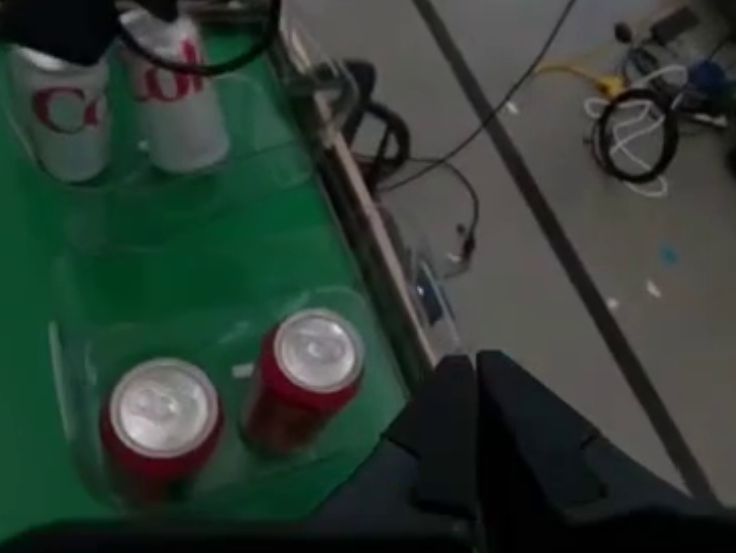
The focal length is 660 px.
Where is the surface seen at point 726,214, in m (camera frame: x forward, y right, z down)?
(2.255, 1.267, -0.217)

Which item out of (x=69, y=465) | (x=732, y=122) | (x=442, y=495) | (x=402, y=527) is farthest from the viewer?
(x=732, y=122)

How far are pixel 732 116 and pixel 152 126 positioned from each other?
2737 mm

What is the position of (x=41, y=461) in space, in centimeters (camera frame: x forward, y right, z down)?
(44.1, -21.5, 12.2)

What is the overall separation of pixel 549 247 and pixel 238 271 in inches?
59.25

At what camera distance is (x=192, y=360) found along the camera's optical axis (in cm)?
50.4

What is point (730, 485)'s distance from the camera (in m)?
1.67

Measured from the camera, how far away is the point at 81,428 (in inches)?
17.98

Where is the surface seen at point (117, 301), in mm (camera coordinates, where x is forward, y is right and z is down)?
(509, -191, 19)

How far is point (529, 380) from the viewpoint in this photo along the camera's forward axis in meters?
0.09

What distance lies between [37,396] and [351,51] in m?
1.85

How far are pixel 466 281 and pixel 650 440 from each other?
623mm

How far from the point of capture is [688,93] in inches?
99.49

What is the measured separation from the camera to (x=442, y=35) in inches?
91.02

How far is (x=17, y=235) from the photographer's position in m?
0.51

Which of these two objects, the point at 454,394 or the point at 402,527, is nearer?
the point at 402,527

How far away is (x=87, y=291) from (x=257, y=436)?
6.85 inches

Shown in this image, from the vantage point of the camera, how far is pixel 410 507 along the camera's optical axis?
2.34 inches

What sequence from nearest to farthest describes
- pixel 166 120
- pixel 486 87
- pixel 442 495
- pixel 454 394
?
pixel 442 495 < pixel 454 394 < pixel 166 120 < pixel 486 87

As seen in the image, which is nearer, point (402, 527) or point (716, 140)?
point (402, 527)

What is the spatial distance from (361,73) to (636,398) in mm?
1371

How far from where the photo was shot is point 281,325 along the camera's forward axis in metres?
0.40

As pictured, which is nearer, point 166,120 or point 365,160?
point 166,120
